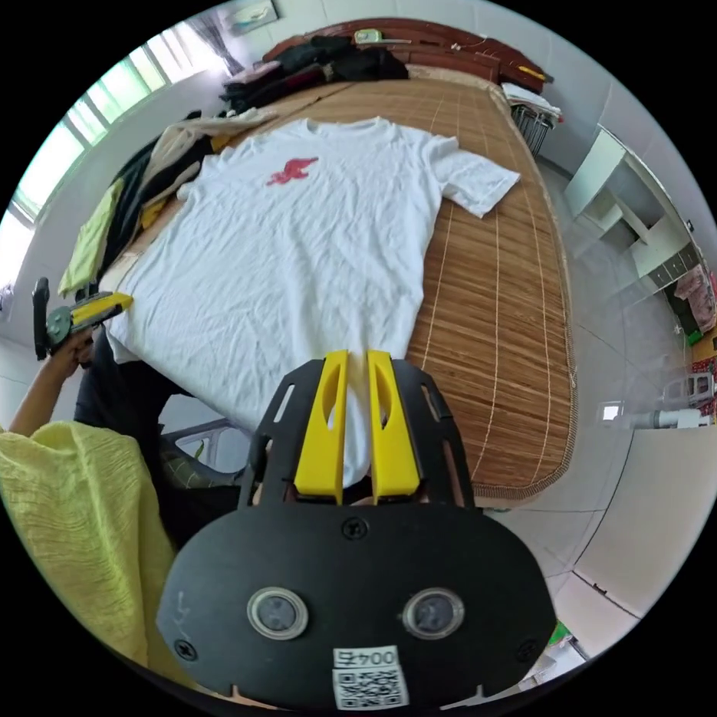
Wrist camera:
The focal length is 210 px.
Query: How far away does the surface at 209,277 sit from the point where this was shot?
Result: 242 millimetres
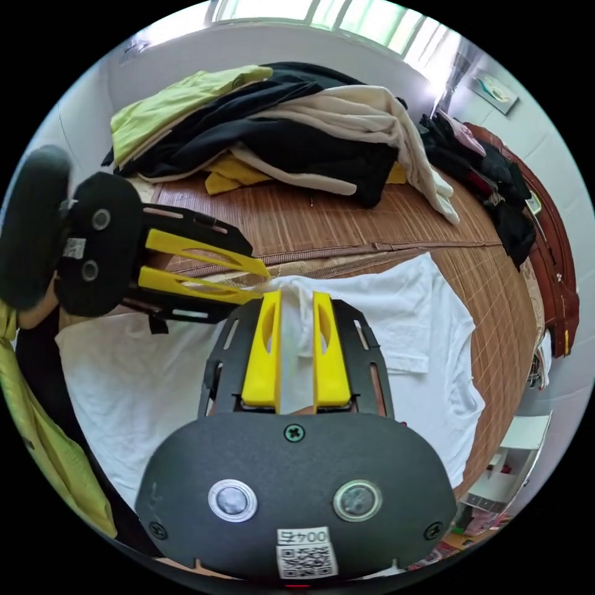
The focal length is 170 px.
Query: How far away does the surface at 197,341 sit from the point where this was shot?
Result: 165 millimetres
